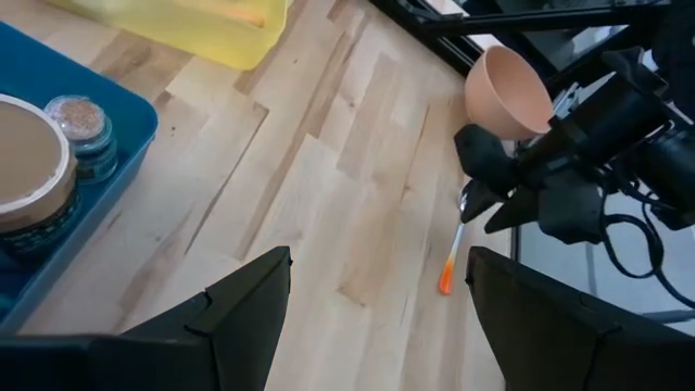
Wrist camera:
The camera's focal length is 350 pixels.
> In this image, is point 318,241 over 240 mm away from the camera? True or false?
True.
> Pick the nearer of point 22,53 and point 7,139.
Point 7,139.
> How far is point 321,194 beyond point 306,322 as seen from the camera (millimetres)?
Around 55 mm.
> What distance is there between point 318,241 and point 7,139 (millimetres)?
Around 230 mm.
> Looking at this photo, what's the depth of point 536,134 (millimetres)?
Around 493 mm.
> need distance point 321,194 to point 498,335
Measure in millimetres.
Around 281 mm.
